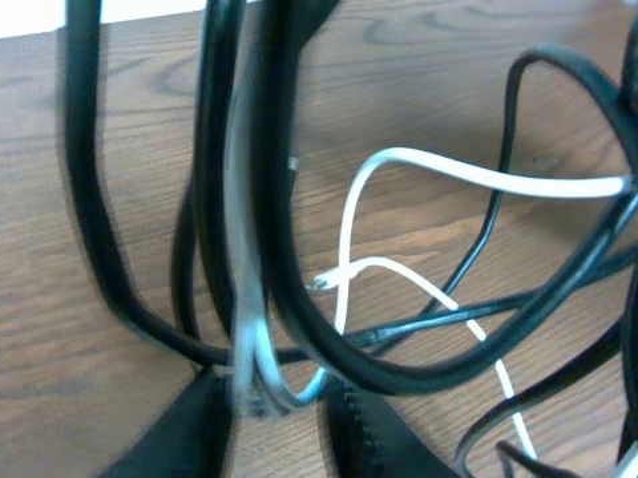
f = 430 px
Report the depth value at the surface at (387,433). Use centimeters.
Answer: Roughly 7cm.
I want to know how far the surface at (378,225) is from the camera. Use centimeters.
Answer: I'd say 36cm.
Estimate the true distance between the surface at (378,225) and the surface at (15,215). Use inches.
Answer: That's roughly 11in.
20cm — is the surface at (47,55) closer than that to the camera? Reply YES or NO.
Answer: NO.
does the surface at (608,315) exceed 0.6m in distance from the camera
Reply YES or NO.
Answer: NO.
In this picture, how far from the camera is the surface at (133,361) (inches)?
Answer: 10in from the camera.
